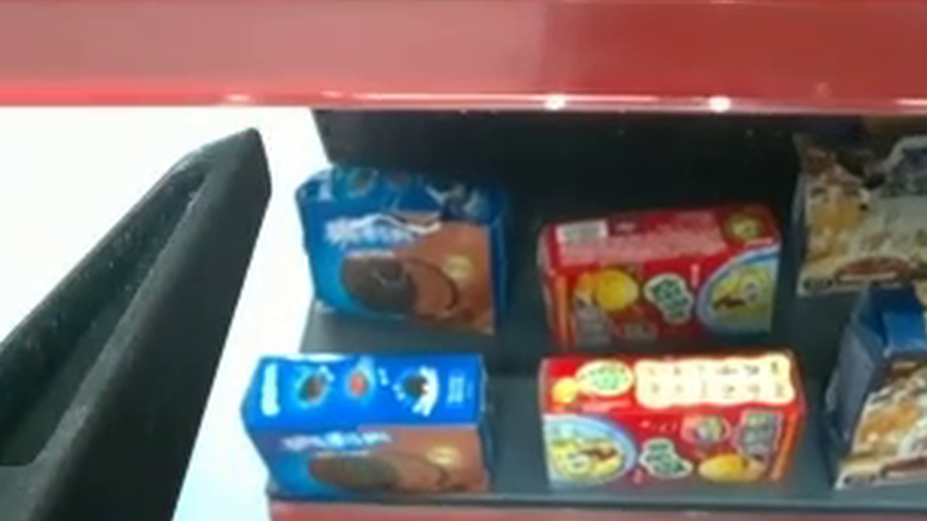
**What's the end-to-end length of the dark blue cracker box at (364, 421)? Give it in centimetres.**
12.7 centimetres.

